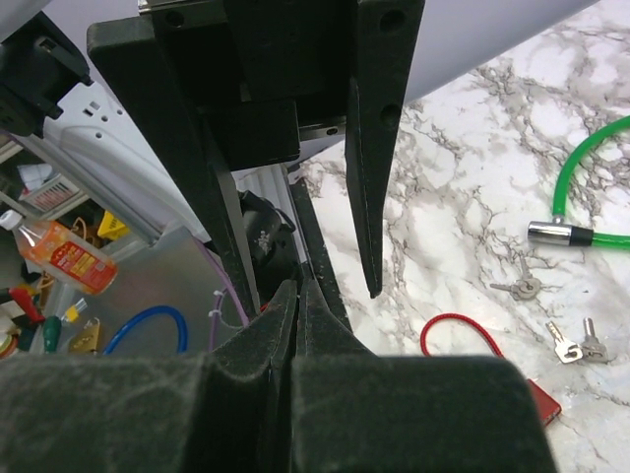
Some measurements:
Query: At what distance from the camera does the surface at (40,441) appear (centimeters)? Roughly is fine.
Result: About 3 centimeters.
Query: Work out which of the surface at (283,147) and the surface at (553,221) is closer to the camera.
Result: The surface at (283,147).
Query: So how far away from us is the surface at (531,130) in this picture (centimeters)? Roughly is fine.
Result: About 52 centimeters.
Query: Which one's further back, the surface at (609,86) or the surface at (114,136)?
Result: The surface at (609,86).
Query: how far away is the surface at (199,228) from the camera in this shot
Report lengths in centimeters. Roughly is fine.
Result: About 43 centimeters.
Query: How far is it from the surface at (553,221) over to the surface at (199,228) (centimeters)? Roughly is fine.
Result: About 39 centimeters.
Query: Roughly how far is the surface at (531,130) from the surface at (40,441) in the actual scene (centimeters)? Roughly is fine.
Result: About 60 centimeters.
